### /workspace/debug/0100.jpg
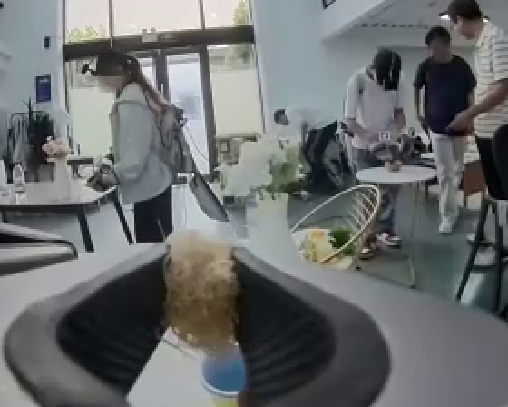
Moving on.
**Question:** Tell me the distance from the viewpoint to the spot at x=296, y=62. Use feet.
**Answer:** 14.4

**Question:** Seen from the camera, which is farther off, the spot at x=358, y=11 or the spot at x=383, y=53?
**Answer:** spot at x=358, y=11

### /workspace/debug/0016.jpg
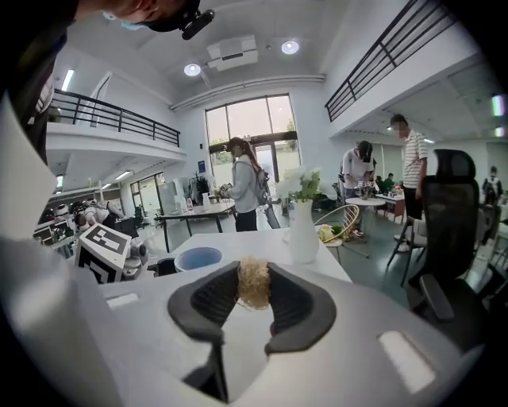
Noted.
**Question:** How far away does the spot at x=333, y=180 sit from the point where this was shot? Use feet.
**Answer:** 13.0

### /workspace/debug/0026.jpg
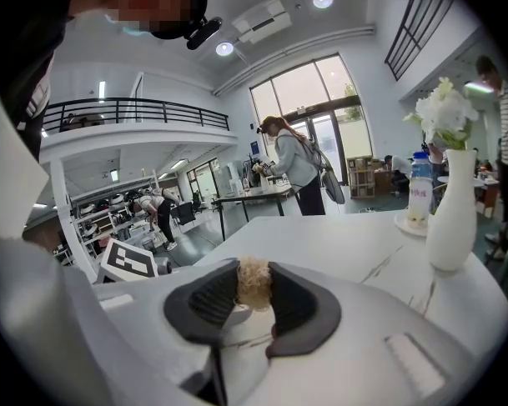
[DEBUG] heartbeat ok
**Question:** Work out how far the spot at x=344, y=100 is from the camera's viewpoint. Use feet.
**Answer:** 8.8

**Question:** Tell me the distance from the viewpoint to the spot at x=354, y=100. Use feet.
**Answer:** 8.3

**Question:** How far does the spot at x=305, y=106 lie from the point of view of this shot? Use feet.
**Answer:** 11.0

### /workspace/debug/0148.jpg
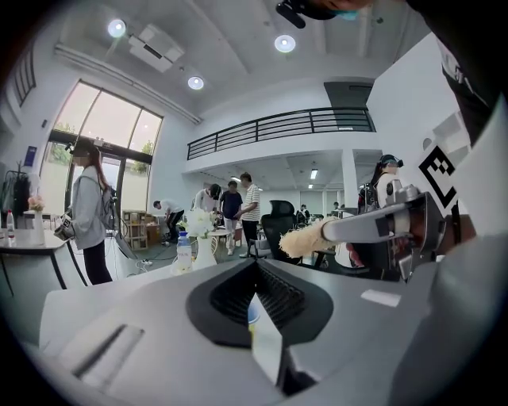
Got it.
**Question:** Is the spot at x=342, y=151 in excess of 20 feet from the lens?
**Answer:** no

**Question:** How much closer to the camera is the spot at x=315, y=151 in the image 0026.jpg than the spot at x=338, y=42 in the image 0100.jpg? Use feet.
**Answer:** 11.0

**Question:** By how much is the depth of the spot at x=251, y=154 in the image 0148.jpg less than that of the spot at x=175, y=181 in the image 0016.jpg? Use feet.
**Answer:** 3.8

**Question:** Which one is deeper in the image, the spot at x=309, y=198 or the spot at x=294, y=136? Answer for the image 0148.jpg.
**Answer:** spot at x=309, y=198

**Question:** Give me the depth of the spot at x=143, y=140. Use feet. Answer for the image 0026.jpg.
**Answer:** 7.0

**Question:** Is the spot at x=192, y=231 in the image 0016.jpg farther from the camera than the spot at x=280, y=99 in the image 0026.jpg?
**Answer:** no

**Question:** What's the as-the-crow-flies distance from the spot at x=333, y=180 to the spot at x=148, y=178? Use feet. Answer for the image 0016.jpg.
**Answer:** 26.5

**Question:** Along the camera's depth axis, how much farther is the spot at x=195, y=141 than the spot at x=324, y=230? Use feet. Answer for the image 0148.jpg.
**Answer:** 13.8

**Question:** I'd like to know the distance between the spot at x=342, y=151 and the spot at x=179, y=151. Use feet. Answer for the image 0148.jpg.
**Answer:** 17.9

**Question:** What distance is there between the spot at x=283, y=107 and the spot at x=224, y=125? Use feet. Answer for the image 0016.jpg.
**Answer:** 8.2

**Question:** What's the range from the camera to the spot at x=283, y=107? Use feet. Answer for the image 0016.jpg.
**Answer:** 13.0

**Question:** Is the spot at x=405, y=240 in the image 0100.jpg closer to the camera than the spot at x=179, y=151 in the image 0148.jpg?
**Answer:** yes

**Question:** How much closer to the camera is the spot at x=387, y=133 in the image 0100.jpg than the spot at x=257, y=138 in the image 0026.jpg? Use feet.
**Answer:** 7.5

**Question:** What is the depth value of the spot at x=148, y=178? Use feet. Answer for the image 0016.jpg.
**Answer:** 15.1

